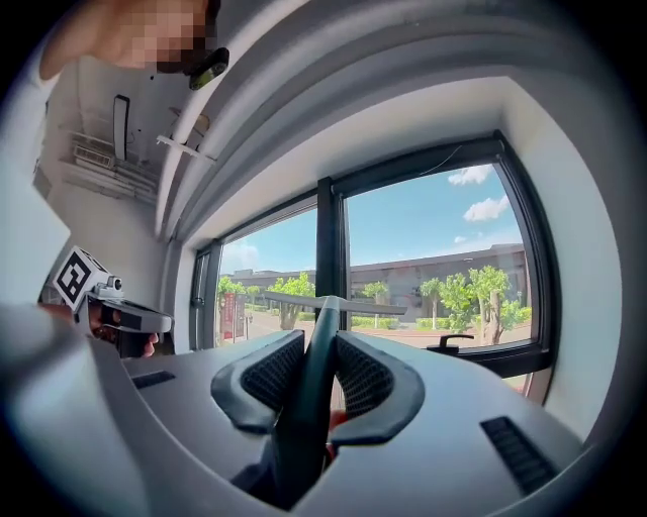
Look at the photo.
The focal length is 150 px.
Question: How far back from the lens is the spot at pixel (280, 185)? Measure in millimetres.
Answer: 860 mm

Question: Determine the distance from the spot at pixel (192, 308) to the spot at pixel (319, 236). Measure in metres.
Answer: 2.67 m

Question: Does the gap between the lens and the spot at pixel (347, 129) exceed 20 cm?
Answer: yes

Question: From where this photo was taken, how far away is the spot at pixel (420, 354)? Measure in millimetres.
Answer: 62 mm

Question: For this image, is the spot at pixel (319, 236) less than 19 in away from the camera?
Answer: no

